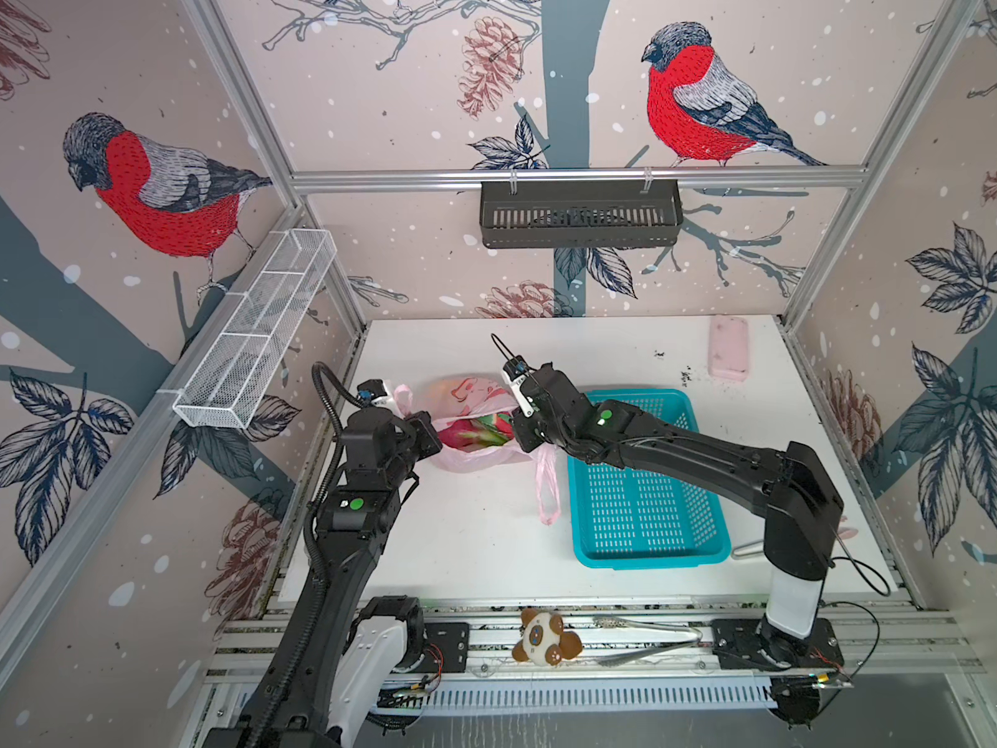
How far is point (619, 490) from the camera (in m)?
0.93
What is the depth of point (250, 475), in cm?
85.4
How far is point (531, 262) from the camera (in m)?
1.17
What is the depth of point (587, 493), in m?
0.92
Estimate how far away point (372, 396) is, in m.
0.68
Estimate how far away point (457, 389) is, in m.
0.96
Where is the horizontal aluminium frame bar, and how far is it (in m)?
(298, 179), 0.957 m
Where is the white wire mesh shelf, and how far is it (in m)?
(224, 391), 0.711 m
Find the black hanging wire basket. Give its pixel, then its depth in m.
(513, 217), 0.973 m
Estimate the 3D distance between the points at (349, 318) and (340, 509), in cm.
81.2
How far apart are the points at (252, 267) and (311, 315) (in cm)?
24.6
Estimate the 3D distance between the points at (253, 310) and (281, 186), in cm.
31.1
